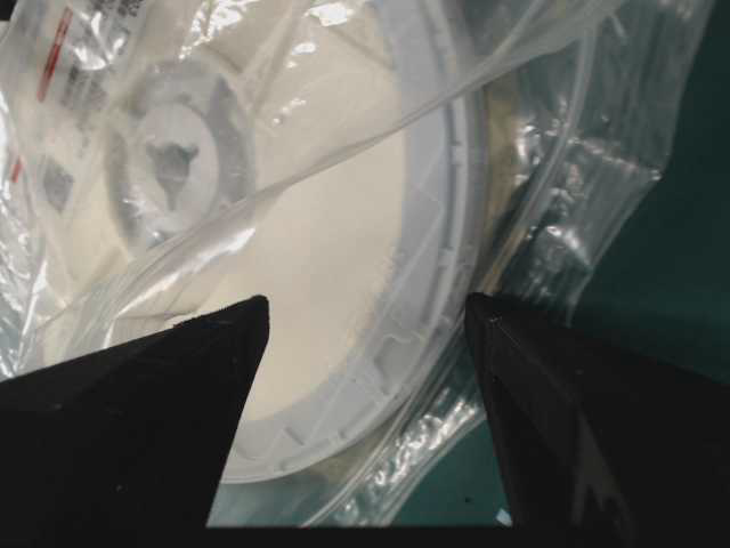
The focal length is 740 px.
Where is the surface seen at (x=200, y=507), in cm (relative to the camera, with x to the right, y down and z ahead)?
(-2.6, 3.6, 12.1)

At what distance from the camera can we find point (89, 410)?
88 millimetres

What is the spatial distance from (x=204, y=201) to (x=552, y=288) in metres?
0.095

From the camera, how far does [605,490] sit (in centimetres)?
7.7

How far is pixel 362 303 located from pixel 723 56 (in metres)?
0.091

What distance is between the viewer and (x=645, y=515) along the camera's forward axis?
0.250 ft

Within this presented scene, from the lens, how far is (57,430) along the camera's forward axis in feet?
0.272

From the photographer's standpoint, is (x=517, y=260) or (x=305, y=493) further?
(x=305, y=493)

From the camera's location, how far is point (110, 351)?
0.371 feet

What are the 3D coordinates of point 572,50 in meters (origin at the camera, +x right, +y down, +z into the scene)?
(0.042, -0.046, 0.146)

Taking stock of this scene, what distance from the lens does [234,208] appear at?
0.632ft

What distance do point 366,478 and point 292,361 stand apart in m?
0.035

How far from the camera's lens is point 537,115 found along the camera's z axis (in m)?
0.151

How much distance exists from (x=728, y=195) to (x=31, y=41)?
7.80 inches

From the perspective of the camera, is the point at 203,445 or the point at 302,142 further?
the point at 302,142

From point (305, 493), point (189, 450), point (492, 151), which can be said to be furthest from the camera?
point (305, 493)

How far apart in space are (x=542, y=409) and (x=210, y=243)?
122mm

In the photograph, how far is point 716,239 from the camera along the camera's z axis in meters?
0.138

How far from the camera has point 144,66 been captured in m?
0.201

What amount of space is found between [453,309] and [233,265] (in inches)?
2.46

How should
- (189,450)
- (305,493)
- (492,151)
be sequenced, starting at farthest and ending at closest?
(305,493)
(492,151)
(189,450)

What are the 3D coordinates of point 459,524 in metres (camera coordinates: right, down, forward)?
(0.023, 0.057, 0.177)

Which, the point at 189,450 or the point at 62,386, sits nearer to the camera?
the point at 62,386
